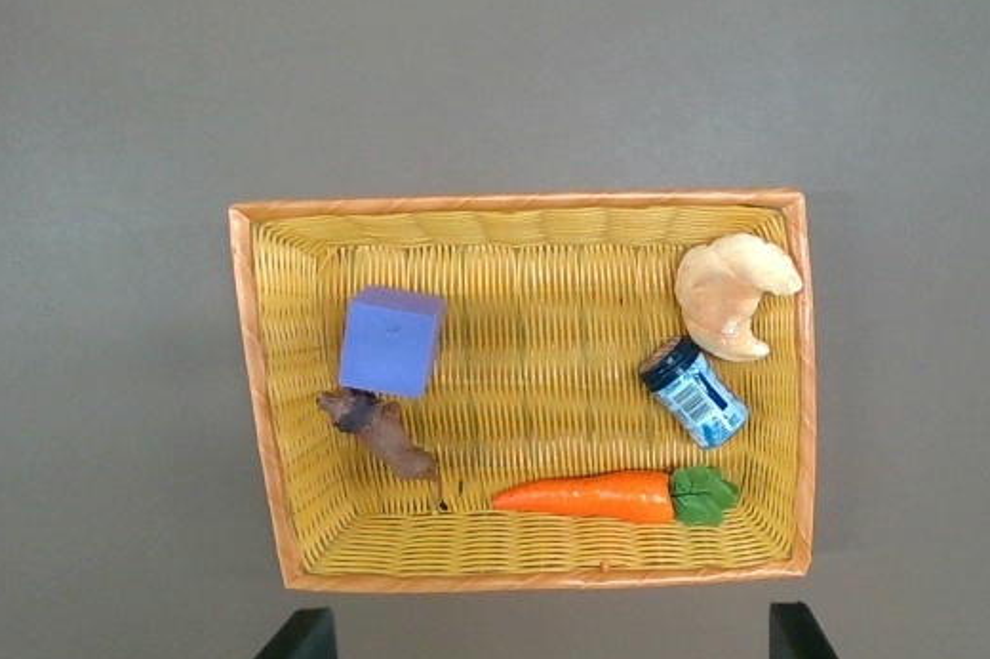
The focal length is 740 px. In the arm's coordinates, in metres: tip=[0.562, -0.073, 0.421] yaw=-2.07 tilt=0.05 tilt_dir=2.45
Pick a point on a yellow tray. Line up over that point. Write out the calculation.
Yellow tray: pixel (554, 279)
Going straight down, the gripper lands at: (589, 338)
Error right in the picture ≈ -0.026 m
Error up in the picture ≈ 0.046 m
Picture right, in the arm's axes = (cos(yaw), sin(yaw)) = (cos(-2.07), sin(-2.07)) = (-0.479, -0.878)
Picture up, in the arm's axes = (-sin(yaw), cos(yaw)) = (0.878, -0.479)
Move = error right * picture right + error up * picture up = -0.026 * (-0.479, -0.878) + 0.046 * (0.878, -0.479) = (0.053, 0.001) m
New position = tip + move = (0.562, -0.073) + (0.053, 0.001) = (0.615, -0.072) m
Distance to move = sqrt(0.053^2 + 0.001^2) = 0.053 m
Lined up before the move (within 0.02 m)? 0.053 >= 0.02, so no
